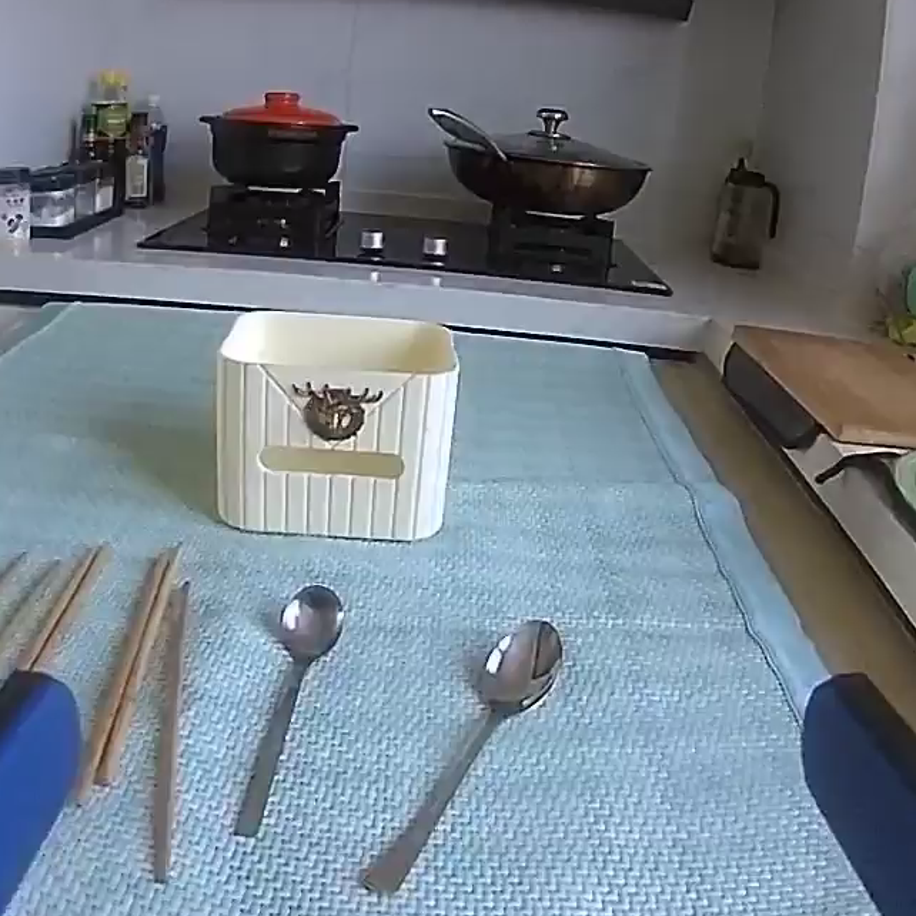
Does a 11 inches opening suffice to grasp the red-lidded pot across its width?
yes
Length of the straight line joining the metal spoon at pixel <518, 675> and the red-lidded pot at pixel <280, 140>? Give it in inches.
39.7
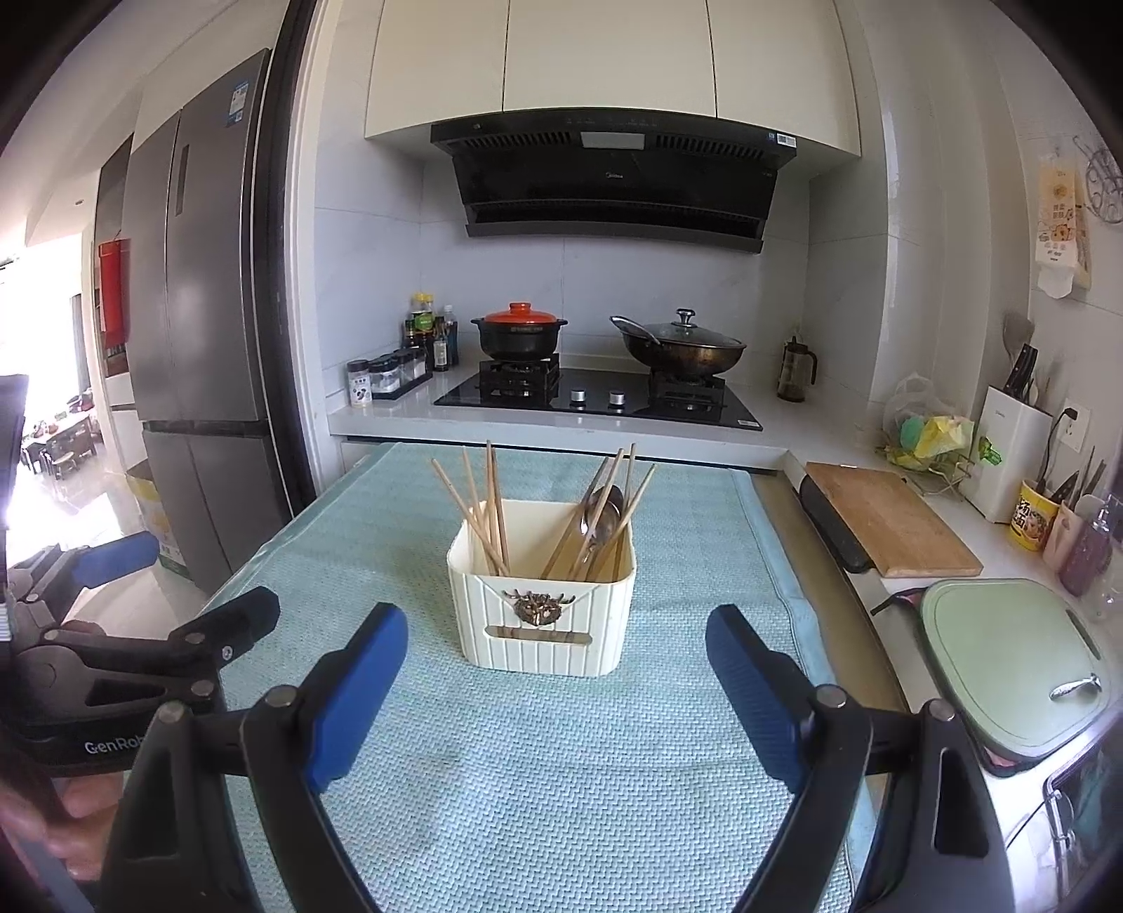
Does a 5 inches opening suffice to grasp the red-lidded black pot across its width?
no
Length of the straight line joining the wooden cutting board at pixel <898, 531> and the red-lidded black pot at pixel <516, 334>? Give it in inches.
35.6
